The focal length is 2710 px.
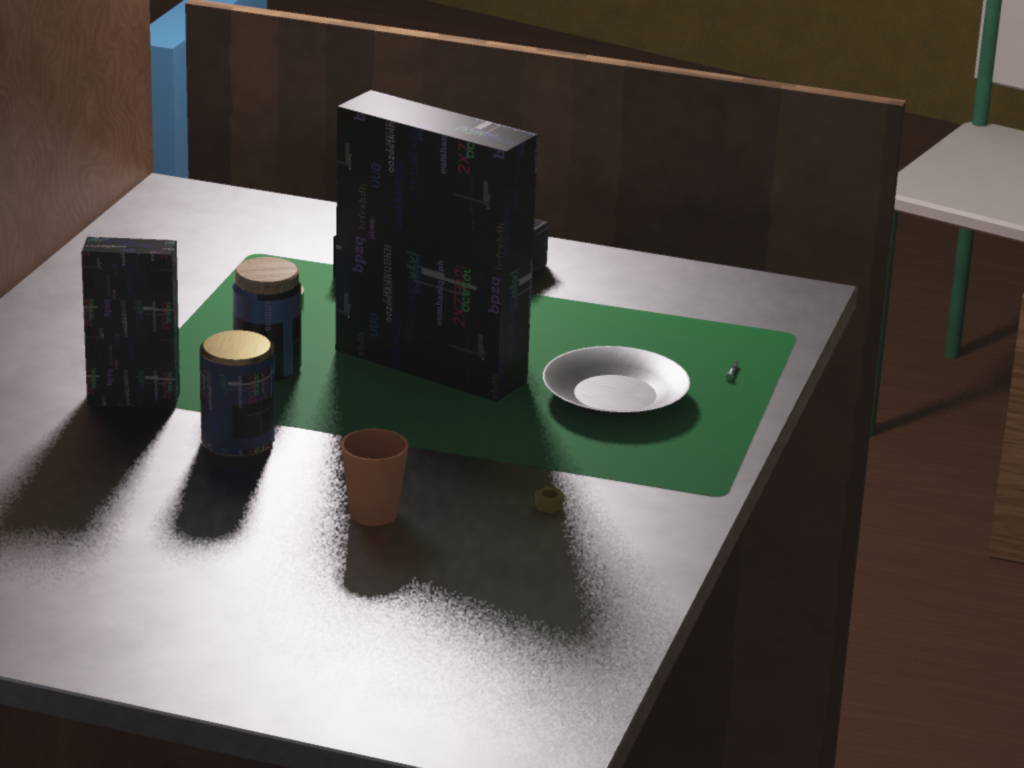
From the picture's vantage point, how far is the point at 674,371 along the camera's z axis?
2.889m

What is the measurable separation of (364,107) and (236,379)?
1.109 ft

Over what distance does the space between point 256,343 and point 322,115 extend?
78.1 centimetres

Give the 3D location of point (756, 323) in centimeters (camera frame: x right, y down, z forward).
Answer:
(27.5, -6.8, 304.9)

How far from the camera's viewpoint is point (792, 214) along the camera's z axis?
3.284 metres

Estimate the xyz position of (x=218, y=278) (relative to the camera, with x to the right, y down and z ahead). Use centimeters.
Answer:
(-33.6, -12.1, 310.6)

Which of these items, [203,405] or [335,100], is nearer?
[203,405]

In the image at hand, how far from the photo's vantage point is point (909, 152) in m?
5.960

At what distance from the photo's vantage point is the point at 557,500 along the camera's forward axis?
2640mm

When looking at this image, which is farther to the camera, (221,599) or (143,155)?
(143,155)

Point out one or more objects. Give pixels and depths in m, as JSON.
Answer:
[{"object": "box", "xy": [434, 243], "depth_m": 2.816}]

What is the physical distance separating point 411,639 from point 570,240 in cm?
92.0

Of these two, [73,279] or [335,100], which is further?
[335,100]

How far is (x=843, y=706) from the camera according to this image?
3968 millimetres

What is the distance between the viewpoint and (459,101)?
11.019 ft

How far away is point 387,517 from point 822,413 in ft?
3.056

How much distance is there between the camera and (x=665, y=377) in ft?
9.478

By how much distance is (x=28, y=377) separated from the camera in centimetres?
286.4
